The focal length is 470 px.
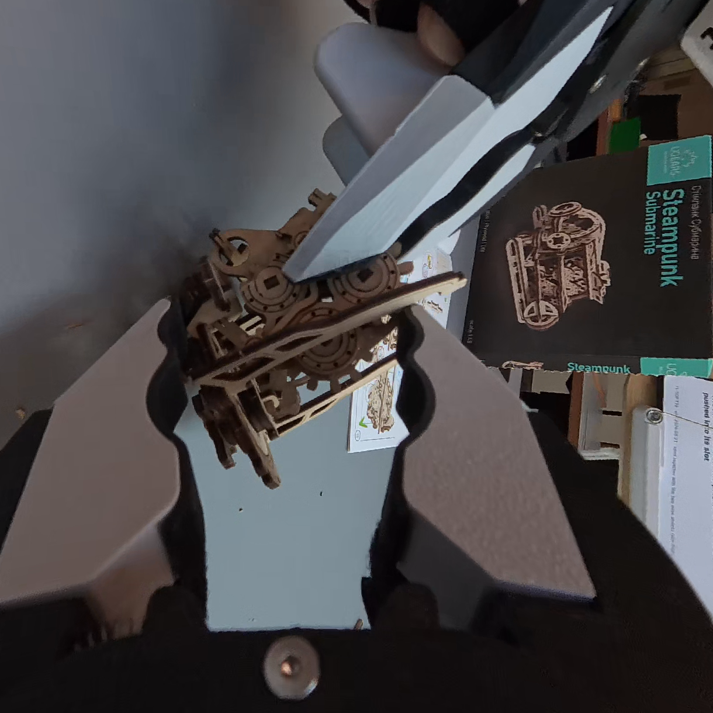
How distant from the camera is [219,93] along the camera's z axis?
174 mm

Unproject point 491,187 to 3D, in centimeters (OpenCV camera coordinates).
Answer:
(4.6, -6.1, 17.3)

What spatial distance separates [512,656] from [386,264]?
3.99 inches

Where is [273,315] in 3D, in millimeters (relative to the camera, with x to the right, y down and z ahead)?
(-25, -12, 130)

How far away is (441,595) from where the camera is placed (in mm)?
72

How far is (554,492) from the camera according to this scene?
80 millimetres

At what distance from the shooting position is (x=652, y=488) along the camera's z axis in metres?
0.40

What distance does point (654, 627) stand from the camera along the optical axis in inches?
2.51

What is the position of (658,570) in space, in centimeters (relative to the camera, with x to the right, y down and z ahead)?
(3.9, 2.8, 7.0)

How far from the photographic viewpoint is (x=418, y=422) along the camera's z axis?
10.5 cm

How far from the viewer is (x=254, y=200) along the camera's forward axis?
0.20 meters

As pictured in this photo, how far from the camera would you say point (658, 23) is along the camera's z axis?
150mm

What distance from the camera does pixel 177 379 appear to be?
10.3 centimetres
